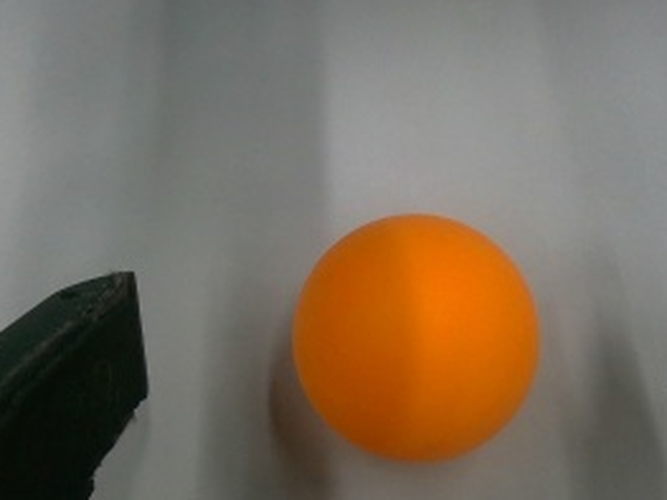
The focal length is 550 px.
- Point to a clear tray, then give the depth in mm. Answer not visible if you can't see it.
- not visible
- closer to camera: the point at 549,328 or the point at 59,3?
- The point at 549,328
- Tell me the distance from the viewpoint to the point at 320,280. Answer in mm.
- 86 mm
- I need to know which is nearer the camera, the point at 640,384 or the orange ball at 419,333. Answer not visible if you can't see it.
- The orange ball at 419,333
